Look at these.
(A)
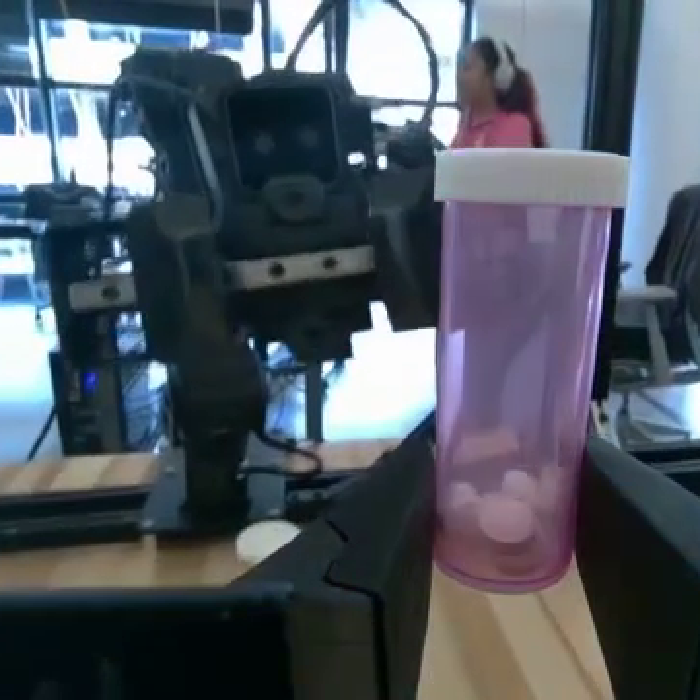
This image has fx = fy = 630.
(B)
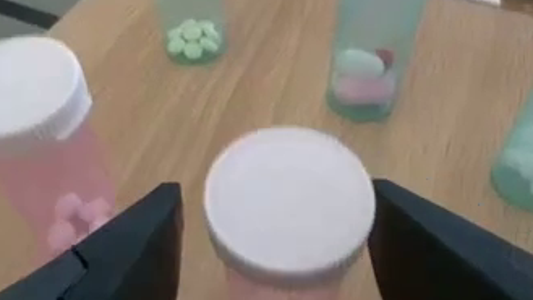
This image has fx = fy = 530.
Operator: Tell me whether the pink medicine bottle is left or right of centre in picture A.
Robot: right
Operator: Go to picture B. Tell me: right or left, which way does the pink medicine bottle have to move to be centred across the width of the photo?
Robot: right
